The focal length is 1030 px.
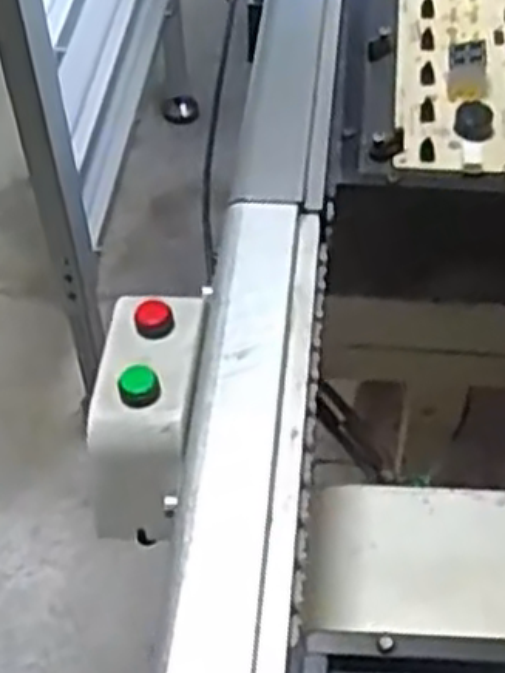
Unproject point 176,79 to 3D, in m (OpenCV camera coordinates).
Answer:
(-0.121, -0.418, 1.695)

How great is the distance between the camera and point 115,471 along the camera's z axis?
1.482 ft

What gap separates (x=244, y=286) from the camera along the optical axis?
1.624ft

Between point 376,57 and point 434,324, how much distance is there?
0.171 meters

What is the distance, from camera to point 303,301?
0.500 m

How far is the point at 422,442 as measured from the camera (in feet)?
2.398

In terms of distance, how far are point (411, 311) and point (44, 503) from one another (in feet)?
2.458

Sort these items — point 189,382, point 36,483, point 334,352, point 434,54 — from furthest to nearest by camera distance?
point 36,483 > point 334,352 > point 434,54 > point 189,382

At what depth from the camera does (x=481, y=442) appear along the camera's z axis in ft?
2.365

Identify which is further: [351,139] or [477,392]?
[477,392]

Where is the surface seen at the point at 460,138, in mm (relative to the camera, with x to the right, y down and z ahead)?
(117, -111, 569)

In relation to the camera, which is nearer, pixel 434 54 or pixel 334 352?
pixel 434 54

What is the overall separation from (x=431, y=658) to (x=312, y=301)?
19.3 centimetres

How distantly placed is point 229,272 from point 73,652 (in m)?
0.774

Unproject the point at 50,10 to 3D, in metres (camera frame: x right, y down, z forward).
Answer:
(-0.193, -0.313, 1.013)

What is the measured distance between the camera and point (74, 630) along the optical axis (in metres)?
1.168

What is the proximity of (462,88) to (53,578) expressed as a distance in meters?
0.840

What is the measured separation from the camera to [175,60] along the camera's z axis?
1699 millimetres

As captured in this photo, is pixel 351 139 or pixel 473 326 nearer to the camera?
pixel 351 139

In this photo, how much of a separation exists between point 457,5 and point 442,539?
1.138ft

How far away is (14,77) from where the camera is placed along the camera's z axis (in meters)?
1.081

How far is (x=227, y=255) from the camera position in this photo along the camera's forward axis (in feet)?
1.686

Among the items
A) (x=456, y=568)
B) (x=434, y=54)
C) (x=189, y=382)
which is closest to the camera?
(x=189, y=382)
